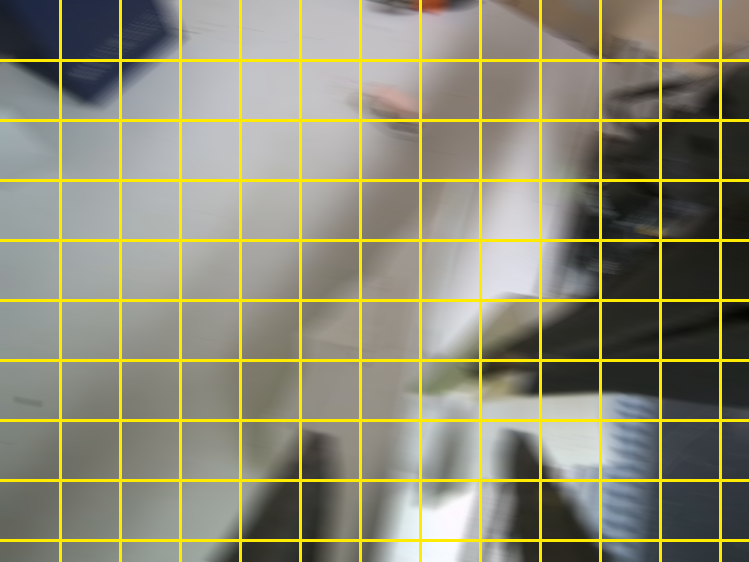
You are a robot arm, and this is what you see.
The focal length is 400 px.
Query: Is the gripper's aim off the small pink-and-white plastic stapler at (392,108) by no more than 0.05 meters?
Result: Yes
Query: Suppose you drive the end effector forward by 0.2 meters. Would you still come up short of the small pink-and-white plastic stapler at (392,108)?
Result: Yes
